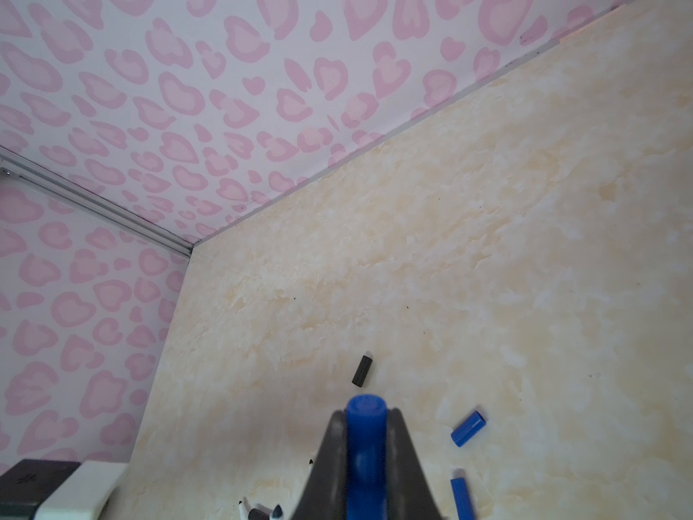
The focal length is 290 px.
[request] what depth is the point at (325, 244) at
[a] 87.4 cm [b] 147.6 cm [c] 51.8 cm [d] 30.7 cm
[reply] c
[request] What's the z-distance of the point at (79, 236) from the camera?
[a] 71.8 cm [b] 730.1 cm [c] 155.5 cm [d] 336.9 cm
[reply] a
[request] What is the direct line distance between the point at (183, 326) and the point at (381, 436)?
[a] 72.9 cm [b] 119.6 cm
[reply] a
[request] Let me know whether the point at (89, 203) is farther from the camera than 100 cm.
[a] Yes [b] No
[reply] b
